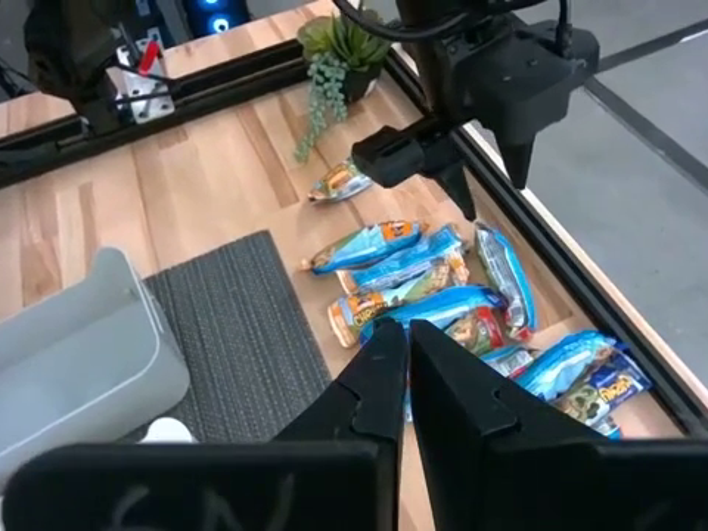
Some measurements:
depth of the surface at (623, 37) (cm):
196.5
real distance the surface at (109, 329) to the surface at (704, 309) (cm):
144.2
Euclidean distance the surface at (491, 306) to the surface at (623, 37) (cm):
210.0
which nearer the surface at (704, 309) vs the surface at (52, 291):
surface at (52, 291)
the surface at (348, 98) distance from the surface at (201, 170) (cm):
19.9
deeper object, the surface at (109, 329) vs the surface at (348, 98):
surface at (348, 98)
camera depth of the surface at (201, 170) (cm):
58.1
